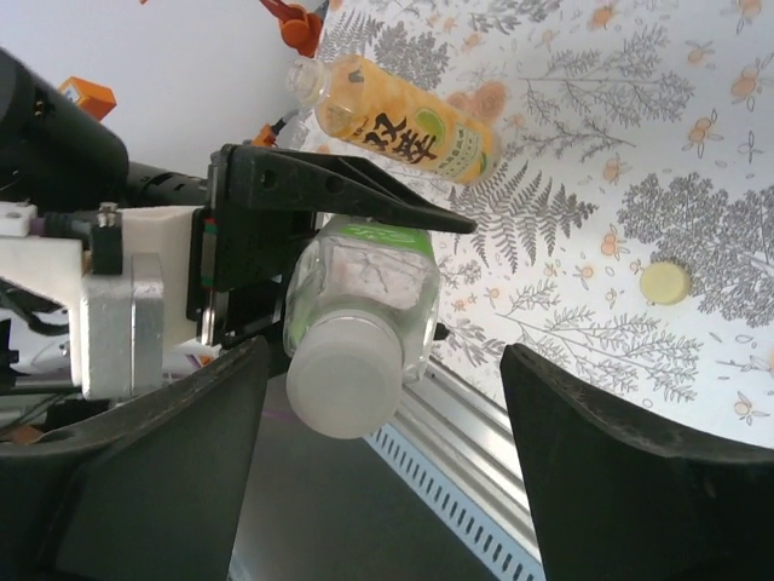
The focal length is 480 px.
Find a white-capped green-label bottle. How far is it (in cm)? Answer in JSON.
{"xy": [364, 283], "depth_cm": 16.1}
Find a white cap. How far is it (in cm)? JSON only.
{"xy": [346, 377], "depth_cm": 13.0}
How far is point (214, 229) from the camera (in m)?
0.190
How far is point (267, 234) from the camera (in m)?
0.218
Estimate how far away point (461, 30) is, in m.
0.503
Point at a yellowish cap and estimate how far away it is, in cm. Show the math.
Position in the image: (664, 281)
Endpoints: (665, 262), (665, 304)
Apparent size = 304 − 262 = 42 px
Real size ≈ 3.0 cm
Depth = focal length × real size / apparent size = 480 × 3.0 / 42 = 34.3 cm
